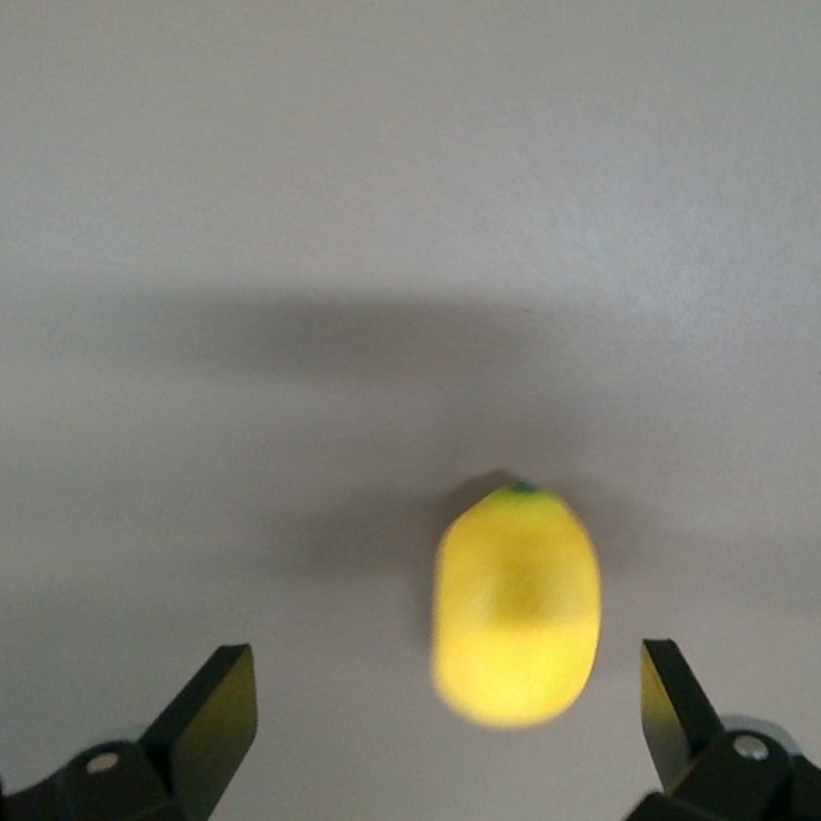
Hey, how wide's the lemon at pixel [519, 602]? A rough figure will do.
~6 cm
